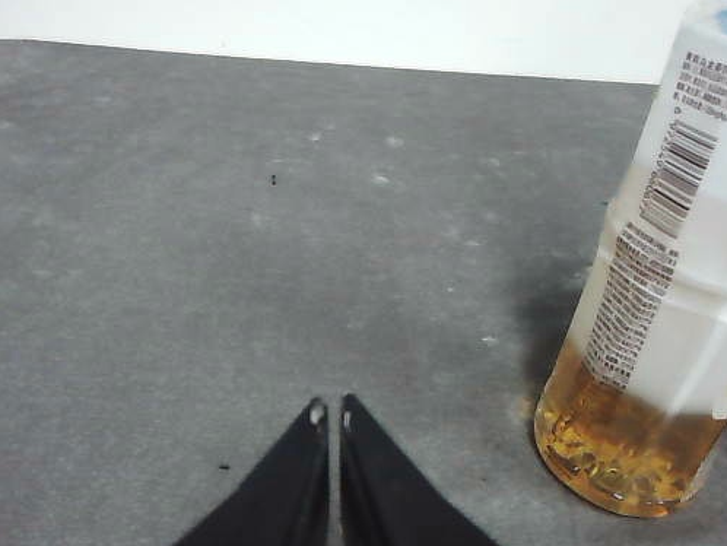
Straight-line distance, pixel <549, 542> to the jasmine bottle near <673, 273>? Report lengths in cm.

10.9 cm.

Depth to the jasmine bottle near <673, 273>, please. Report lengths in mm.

202 mm.

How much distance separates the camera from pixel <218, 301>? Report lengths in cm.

34.1 cm.

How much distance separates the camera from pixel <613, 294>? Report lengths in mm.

222 mm.

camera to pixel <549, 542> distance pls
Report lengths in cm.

24.5 cm.

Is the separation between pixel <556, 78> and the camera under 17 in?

No.

